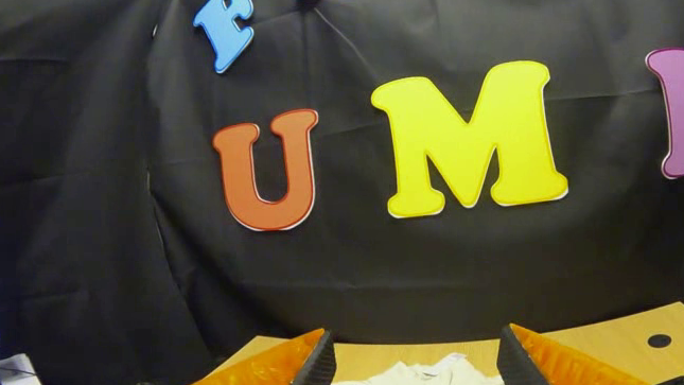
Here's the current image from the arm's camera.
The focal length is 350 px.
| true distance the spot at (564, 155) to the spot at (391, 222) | 36.4 centimetres |
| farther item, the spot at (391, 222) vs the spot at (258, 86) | The spot at (258, 86) |
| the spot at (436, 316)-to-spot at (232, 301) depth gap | 24.6 centimetres |
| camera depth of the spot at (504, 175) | 55.6 centimetres |
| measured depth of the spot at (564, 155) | 51.1 centimetres |
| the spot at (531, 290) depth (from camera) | 56.8 centimetres |
